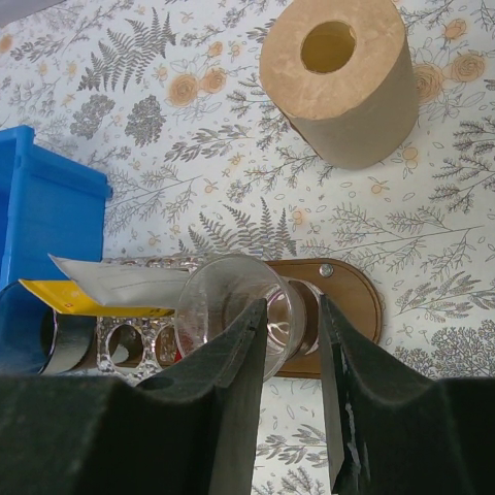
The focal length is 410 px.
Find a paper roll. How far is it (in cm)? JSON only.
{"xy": [350, 110], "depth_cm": 27.1}
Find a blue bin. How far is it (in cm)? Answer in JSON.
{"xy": [35, 203], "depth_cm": 39.0}
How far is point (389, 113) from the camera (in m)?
0.301
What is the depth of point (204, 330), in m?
0.276
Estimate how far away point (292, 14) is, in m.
0.295
